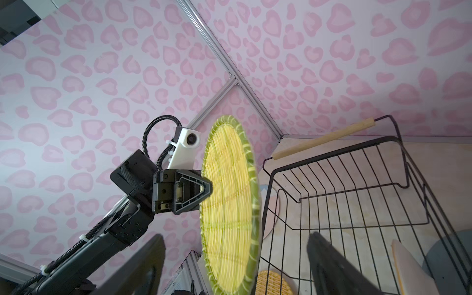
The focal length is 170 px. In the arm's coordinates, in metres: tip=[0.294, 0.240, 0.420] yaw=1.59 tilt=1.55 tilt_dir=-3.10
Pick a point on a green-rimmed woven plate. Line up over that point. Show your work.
Green-rimmed woven plate: at (230, 209)
Spot straight below the gripper: below the picture
Offset right in the picture ≈ -0.046 m
Offset up in the picture ≈ 0.085 m
Picture right, in the arm's axes = (cos(yaw), sin(yaw)) = (cos(1.59), sin(1.59)) = (-0.019, 1.000)
Picture up, in the arm's axes = (-sin(yaw), cos(yaw)) = (-1.000, -0.019)
Move = offset right * picture right + offset up * picture up = -0.046 * (-0.019, 1.000) + 0.085 * (-1.000, -0.019) = (-0.084, -0.048) m
Target = tip + move = (0.294, 0.240) + (-0.084, -0.048) = (0.210, 0.192) m
Distance to move = sqrt((-0.084)^2 + (-0.048)^2) = 0.097 m
Already lined up (within 0.02 m)? 0.097 >= 0.02, so no
